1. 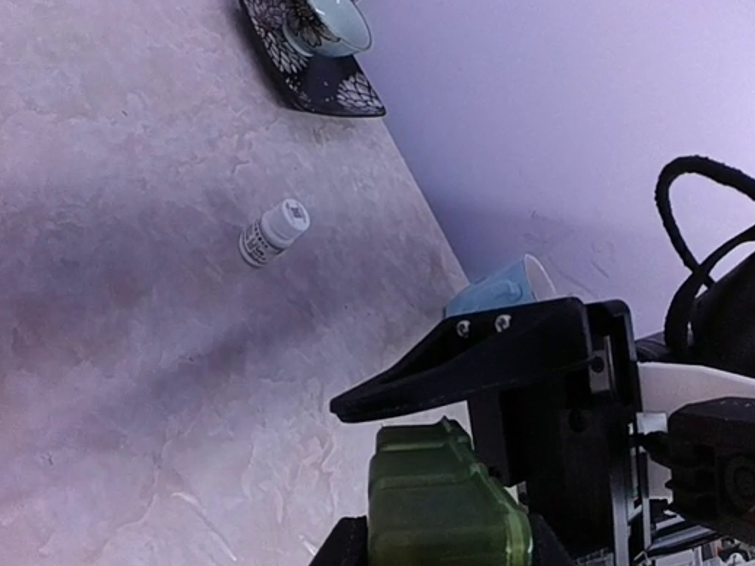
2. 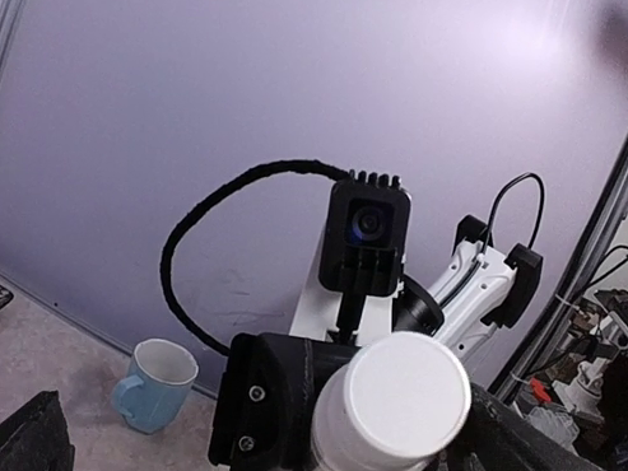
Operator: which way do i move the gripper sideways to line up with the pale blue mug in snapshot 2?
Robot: left
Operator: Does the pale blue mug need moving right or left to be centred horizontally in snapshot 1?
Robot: left
